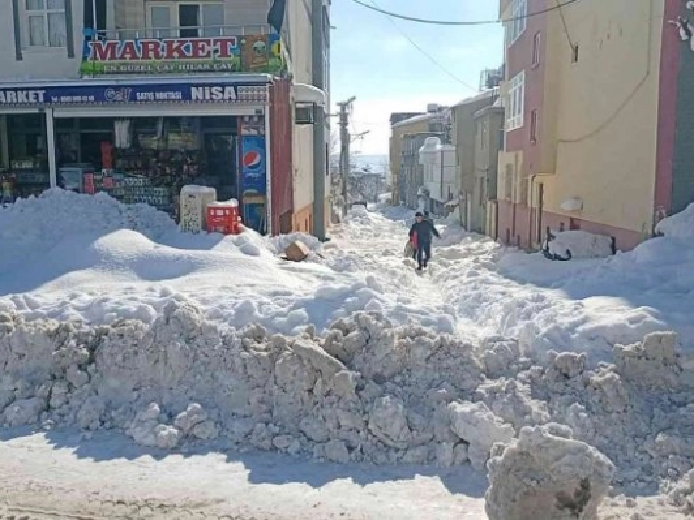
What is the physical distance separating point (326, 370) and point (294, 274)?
12.8 ft

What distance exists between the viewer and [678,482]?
199 inches

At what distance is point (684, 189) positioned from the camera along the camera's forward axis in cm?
1077

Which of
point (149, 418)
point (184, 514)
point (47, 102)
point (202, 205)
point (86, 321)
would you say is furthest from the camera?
point (47, 102)

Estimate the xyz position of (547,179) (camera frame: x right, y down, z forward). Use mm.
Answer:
(5644, -2279, 18019)

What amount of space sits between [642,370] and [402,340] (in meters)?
2.42

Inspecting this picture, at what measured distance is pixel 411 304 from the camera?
27.4ft

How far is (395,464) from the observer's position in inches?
224

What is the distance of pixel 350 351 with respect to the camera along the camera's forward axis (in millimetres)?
6803

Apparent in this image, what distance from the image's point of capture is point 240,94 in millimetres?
13706

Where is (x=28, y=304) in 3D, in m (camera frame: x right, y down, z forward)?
(-3.90, 0.54, 8.23)

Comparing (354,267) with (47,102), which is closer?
(354,267)

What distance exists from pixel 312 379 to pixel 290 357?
0.35 metres

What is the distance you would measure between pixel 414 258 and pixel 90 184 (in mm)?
7944

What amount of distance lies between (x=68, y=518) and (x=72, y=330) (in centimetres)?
299

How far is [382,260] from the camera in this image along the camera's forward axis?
51.5 ft

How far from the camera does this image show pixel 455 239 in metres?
26.1

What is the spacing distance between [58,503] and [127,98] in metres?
10.9

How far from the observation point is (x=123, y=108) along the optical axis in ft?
47.5

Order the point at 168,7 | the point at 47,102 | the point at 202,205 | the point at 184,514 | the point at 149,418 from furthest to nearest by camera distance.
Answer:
the point at 168,7 → the point at 47,102 → the point at 202,205 → the point at 149,418 → the point at 184,514

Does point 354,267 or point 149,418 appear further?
point 354,267

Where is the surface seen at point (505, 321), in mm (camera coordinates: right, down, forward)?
(2065, 799, 8359)

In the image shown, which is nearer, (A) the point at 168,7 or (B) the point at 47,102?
(B) the point at 47,102
